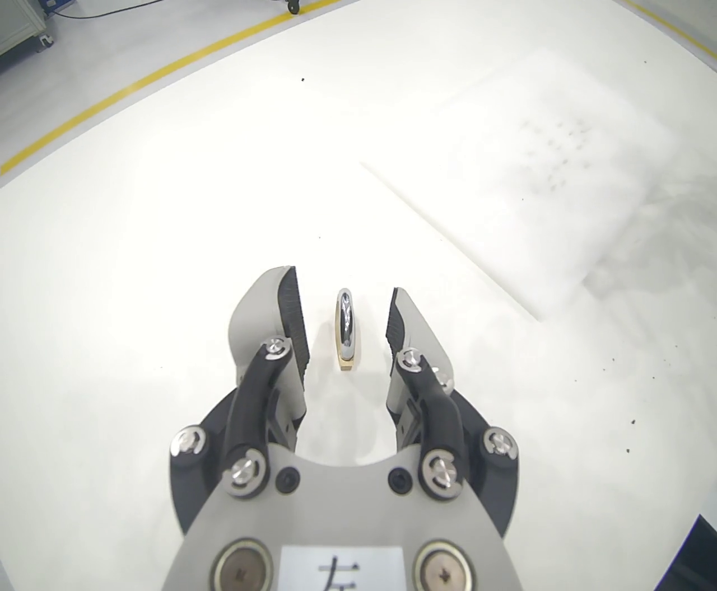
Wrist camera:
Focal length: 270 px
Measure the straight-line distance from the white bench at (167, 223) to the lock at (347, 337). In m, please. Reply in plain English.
It's about 0.188 meters.

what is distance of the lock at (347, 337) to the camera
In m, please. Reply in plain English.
0.132 meters, roughly.

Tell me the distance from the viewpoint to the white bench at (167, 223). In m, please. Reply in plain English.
The white bench at (167, 223) sits about 0.216 meters away.

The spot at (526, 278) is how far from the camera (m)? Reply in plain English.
I'd estimate 0.203 meters.

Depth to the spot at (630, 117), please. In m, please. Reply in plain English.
About 0.264 meters from the camera.

